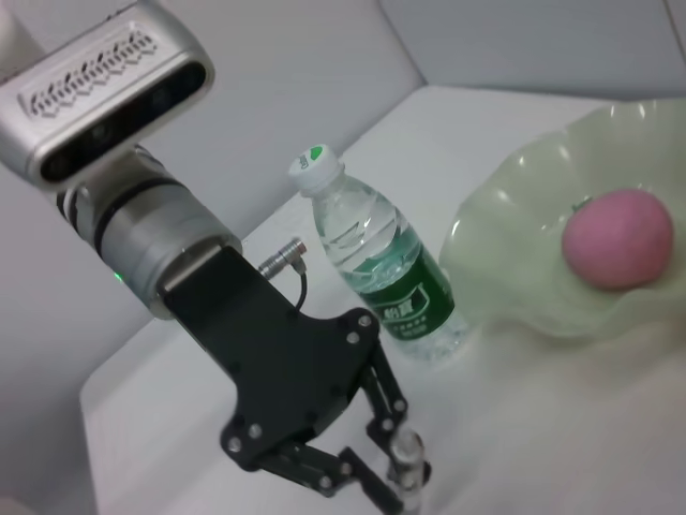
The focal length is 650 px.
> Does the camera see the spot at pixel 407,376 from a shorter distance than the spot at pixel 232,269? Return JSON.
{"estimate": false}
> How much distance lies between the spot at pixel 643,266 and the spot at pixel 218,374, point to point, in m? A rough figure will do. Return JSON.
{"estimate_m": 0.40}
> What distance is the bottle at 375,263 from the camera at, in m? A rough figure will do. Return JSON.
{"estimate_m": 0.43}
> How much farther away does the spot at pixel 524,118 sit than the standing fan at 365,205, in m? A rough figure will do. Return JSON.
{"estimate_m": null}
